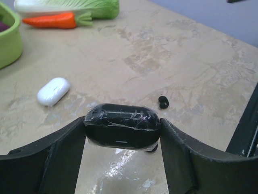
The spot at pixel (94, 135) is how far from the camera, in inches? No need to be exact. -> around 5 in
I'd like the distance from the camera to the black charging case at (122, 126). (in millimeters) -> around 126 mm
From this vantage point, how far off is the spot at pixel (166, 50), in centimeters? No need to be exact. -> around 45 cm
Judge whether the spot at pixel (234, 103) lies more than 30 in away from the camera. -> no
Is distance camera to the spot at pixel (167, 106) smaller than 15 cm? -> no
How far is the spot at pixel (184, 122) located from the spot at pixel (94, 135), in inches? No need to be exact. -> around 9 in
